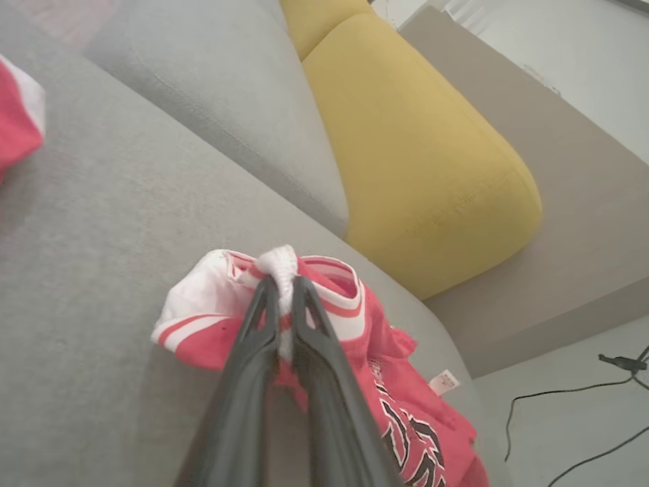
**Distance of the spot at pixel (625,382) from the lens in cm?**
The depth is 82.0 centimeters.

**What's the depth to the spot at pixel (284,224) in cm?**
The spot at pixel (284,224) sits about 39.7 centimeters away.

**Which of the spot at pixel (537,390) and the spot at pixel (60,308) is at the front, depth-wise?**
The spot at pixel (60,308), I think.

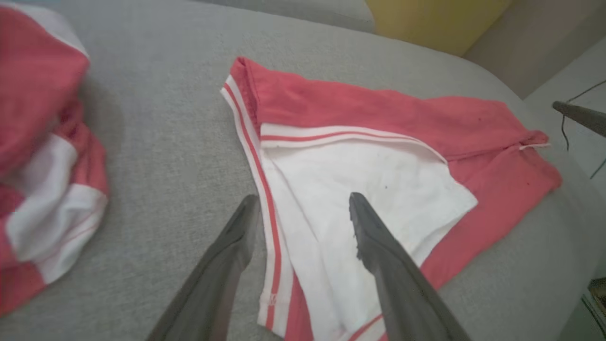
**Distance of the spot at pixel (448,79) from the lens in cm?**
The depth is 36.5 centimeters.

**What's the depth to the spot at pixel (211,102) in cm?**
The spot at pixel (211,102) sits about 17.2 centimeters away.

**Which of the spot at pixel (144,198) and the spot at pixel (225,162) is at the front, depth-wise?**
The spot at pixel (144,198), I think.

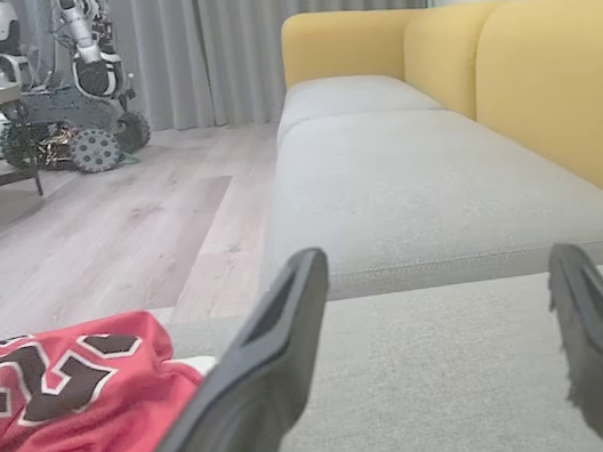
**Distance of the spot at pixel (588,284) from the lens in cm?**
The depth is 8.7 centimeters.

**What's the depth to the spot at pixel (40,347) in cm?**
The spot at pixel (40,347) sits about 33.3 centimeters away.

**Which of the spot at pixel (137,32) and the spot at pixel (91,73) is at the front, depth-wise?**
The spot at pixel (91,73), I think.

